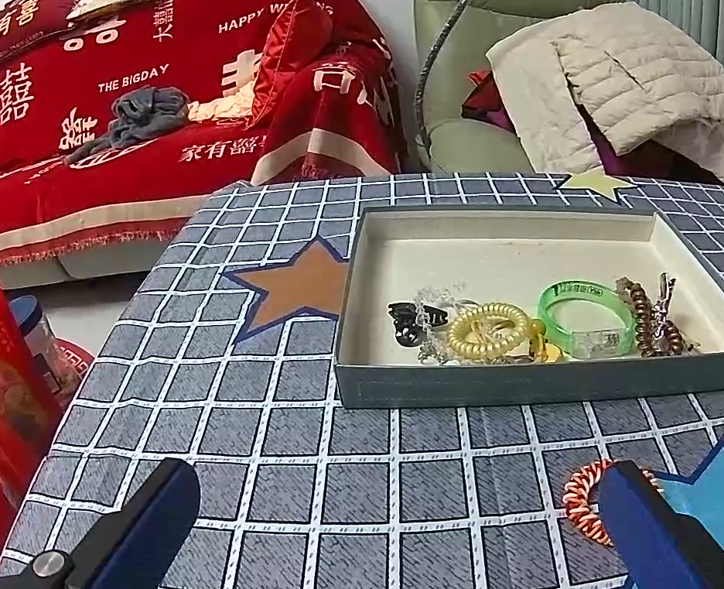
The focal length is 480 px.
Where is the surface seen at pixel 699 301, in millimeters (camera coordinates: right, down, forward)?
(279, 1, 325)

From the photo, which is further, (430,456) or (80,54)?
(80,54)

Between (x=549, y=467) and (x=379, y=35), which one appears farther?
(x=379, y=35)

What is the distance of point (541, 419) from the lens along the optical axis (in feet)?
0.843

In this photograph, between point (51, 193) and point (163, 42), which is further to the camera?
point (163, 42)

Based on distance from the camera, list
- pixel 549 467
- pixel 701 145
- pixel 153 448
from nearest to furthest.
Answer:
pixel 549 467
pixel 153 448
pixel 701 145

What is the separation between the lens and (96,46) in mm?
1461

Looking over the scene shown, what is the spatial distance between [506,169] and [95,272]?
1.181m

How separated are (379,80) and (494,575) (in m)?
1.419

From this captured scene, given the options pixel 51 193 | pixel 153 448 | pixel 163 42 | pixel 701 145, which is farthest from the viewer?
pixel 163 42

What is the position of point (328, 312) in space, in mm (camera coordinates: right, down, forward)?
(-26, 13, 363)

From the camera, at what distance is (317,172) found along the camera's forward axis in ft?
3.321

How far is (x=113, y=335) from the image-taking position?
356 millimetres

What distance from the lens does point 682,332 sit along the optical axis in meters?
0.303

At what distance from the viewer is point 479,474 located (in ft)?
0.761

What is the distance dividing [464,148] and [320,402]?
27.47 inches

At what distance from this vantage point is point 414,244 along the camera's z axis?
17.09 inches

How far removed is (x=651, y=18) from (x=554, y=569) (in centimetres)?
108.2

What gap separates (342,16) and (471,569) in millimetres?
1692

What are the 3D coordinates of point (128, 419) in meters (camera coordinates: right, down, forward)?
(-0.157, 0.080, 0.283)

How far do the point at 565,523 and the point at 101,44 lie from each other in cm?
199.8

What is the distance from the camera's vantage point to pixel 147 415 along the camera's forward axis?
0.287 metres

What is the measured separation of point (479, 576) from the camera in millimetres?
184
